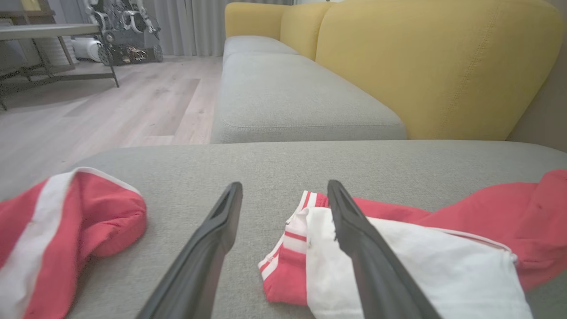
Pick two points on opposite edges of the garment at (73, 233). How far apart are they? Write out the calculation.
Actual size ~ 10.3 cm
Edge pixels: (73, 170), (73, 298)
Size in pixels = 298 - 170 = 128 px
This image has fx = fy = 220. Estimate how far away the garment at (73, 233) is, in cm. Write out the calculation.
Depth = focal length * actual size / size in pixels = 220 * 10.3 / 128 = 17.7 cm
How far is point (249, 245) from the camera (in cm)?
20.6
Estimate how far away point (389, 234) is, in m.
0.155
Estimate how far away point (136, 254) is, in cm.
19.4
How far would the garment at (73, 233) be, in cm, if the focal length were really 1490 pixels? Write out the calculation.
Depth = focal length * actual size / size in pixels = 1490 * 10.3 / 128 = 119.9 cm
